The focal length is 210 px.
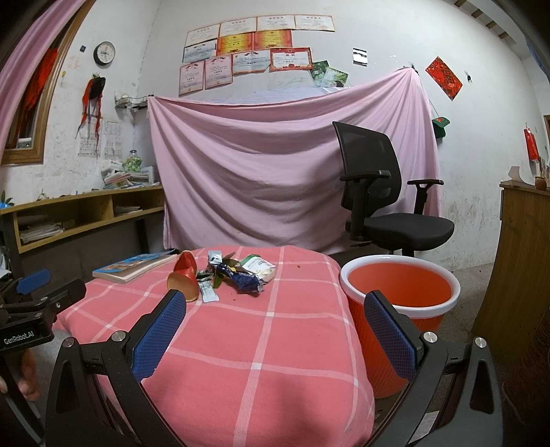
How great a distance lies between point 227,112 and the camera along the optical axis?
1.115 metres

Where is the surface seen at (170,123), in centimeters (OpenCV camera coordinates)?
(-65.8, -68.3, 112.5)

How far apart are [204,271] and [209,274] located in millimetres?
33

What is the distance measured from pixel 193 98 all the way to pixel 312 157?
2.973 ft

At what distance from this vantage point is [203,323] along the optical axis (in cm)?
23.5

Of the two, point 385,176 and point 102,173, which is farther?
point 102,173

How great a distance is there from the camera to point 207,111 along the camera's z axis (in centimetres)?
111.9

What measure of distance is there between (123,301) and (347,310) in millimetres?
358

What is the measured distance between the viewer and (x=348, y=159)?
2.873 ft

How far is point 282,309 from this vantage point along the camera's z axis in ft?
0.896

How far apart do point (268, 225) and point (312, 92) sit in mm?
877

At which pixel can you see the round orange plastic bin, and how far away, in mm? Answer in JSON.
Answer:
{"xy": [400, 289], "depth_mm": 468}

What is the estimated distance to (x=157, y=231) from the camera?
54.20 inches

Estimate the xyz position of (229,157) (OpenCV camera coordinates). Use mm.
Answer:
(-252, -420, 1163)

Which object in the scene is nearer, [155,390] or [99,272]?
[155,390]

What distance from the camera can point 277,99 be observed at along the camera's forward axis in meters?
1.123

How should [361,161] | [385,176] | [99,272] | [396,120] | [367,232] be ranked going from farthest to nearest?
[396,120] > [361,161] > [367,232] > [385,176] > [99,272]

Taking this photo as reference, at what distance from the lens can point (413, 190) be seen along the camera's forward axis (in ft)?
3.555
